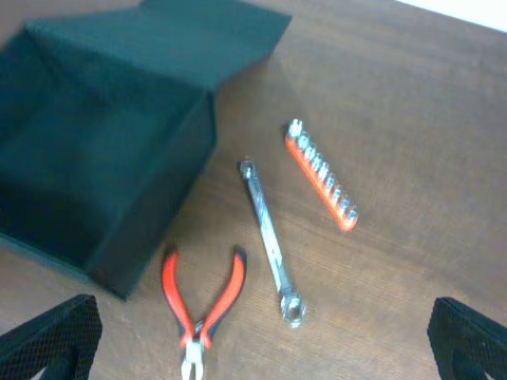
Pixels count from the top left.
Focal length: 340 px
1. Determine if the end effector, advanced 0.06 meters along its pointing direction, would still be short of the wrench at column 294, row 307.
yes
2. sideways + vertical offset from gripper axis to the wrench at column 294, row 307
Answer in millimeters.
right: 24 and down: 141
